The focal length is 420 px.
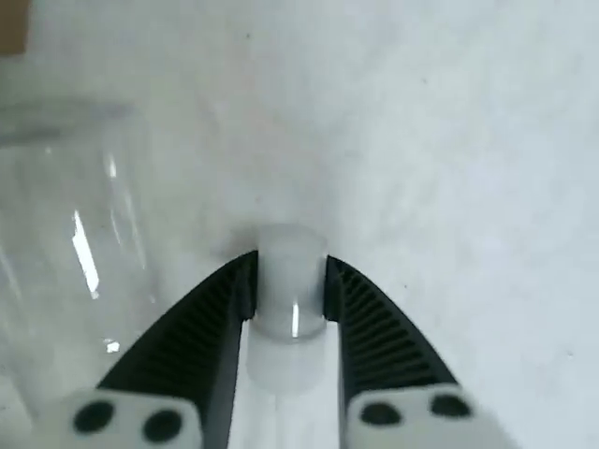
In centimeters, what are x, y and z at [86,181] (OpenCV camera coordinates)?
(-6.6, -1.3, 12.7)

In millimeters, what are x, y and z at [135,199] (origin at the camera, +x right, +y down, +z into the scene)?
(-53, -8, 129)

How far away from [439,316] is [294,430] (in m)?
0.075

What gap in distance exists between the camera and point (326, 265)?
130 millimetres

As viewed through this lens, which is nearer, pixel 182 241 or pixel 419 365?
pixel 419 365

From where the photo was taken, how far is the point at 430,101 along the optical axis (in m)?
0.115

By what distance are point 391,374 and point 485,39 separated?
0.285 ft

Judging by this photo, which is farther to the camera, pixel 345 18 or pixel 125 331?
pixel 125 331

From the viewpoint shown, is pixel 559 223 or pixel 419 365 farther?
pixel 559 223

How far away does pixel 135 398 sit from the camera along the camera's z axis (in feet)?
0.253

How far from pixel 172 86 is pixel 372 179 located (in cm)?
6.2

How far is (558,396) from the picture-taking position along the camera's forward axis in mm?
154

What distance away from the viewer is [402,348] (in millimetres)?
96

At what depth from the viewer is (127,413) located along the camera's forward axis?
2.89 inches

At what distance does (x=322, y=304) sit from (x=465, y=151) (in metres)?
0.062

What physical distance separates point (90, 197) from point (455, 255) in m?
0.114

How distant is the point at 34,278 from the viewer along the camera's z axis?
14.0cm

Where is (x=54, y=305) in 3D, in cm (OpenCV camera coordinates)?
(-8.6, 2.7, 14.4)

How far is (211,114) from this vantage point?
119mm

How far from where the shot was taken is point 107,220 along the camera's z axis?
0.132m
